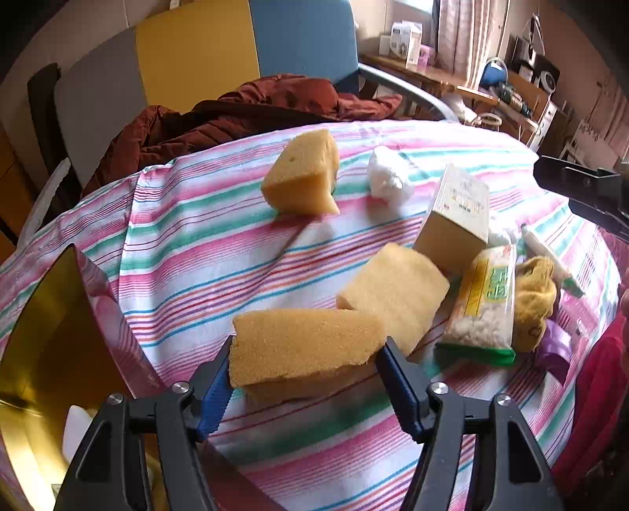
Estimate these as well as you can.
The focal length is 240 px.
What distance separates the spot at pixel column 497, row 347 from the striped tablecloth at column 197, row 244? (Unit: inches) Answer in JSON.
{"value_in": 9.3}
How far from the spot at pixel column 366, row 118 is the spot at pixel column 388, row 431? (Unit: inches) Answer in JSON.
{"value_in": 18.0}
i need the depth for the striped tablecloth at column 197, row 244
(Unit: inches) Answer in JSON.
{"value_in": 7.5}
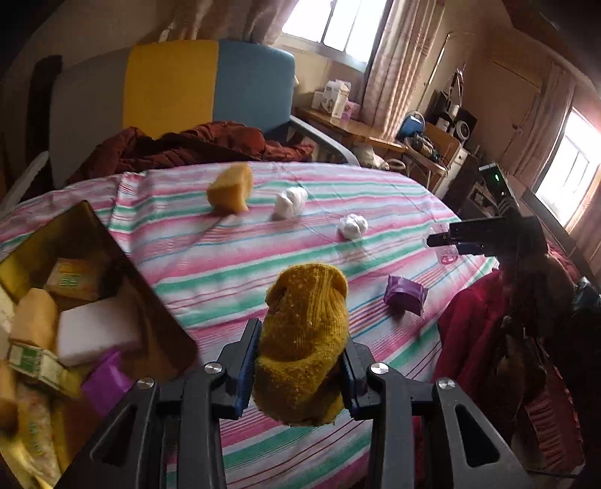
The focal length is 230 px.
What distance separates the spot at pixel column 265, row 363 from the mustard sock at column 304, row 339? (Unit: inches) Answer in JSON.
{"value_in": 0.8}
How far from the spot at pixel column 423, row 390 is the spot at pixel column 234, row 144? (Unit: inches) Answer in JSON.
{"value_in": 24.1}
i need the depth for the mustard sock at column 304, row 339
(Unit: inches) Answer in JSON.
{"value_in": 3.5}
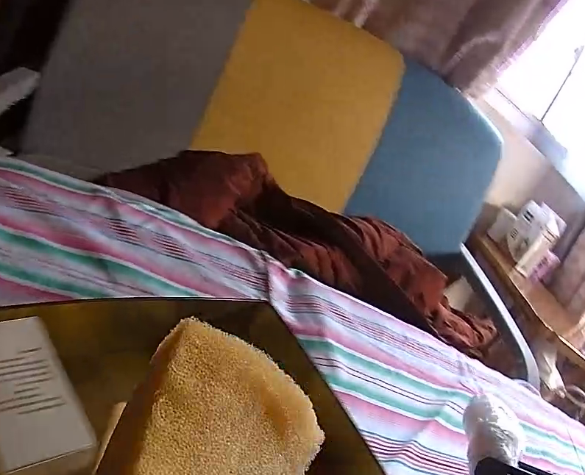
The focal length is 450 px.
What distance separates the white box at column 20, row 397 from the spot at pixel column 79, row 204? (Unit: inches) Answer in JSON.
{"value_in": 11.7}
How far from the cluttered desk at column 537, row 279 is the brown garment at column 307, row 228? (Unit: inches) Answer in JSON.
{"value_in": 46.8}
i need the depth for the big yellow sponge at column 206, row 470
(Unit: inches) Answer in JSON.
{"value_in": 3.6}
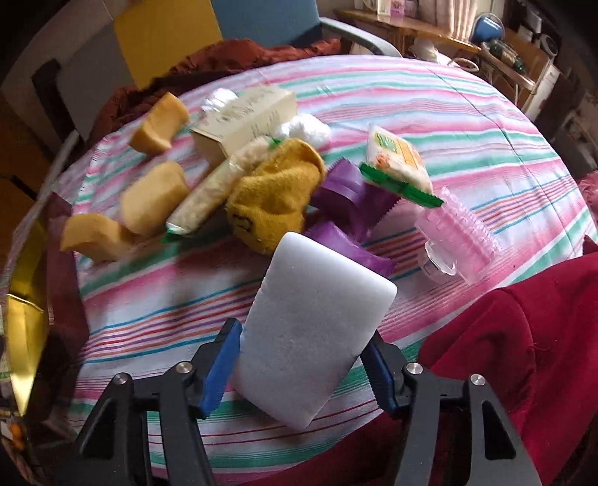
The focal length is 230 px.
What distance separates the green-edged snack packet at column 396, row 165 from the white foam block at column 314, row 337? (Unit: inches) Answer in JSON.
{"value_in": 4.2}
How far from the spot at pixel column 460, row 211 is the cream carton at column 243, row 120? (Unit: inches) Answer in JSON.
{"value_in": 7.2}
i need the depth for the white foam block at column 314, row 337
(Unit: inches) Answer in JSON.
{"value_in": 3.9}
